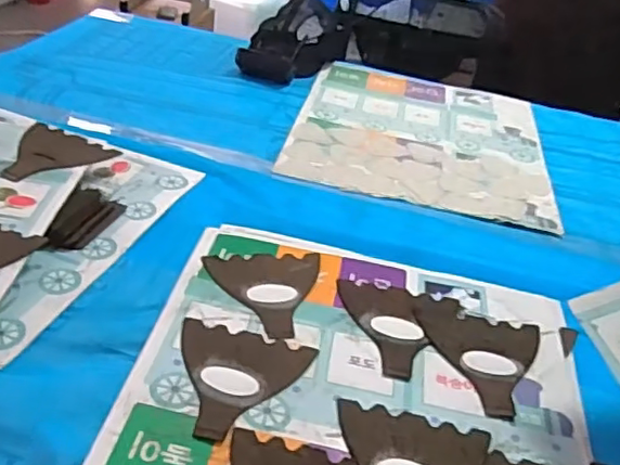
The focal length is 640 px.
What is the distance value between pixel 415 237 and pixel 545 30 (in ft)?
3.534

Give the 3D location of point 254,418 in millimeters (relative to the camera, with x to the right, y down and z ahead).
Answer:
(-46, 152, 504)

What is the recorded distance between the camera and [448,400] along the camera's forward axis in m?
0.550

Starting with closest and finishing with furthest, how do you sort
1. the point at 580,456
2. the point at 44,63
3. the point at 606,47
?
the point at 580,456, the point at 44,63, the point at 606,47

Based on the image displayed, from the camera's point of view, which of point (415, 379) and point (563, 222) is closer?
point (415, 379)

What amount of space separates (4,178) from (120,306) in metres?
0.230

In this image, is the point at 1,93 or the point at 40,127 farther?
the point at 1,93

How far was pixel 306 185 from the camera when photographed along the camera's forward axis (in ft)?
2.684

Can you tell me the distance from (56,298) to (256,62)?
0.620 meters

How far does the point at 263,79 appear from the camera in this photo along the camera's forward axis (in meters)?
1.084

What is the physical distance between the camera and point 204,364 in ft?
1.769

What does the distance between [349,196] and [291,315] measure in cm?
24.1

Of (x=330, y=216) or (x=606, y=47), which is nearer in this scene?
(x=330, y=216)

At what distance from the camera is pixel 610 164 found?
1.005 metres

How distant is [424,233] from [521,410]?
266 mm

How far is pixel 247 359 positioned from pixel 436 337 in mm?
185

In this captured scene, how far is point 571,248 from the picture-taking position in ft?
2.566

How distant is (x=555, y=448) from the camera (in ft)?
1.716

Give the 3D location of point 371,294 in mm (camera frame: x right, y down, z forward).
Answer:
(62, 65, 656)

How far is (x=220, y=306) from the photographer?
60.9 centimetres

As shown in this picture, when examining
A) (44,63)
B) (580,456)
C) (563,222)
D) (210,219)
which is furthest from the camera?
(44,63)

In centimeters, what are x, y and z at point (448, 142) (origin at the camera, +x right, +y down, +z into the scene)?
(20.7, -13.4, 99.2)

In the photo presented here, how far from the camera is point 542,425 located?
540 millimetres
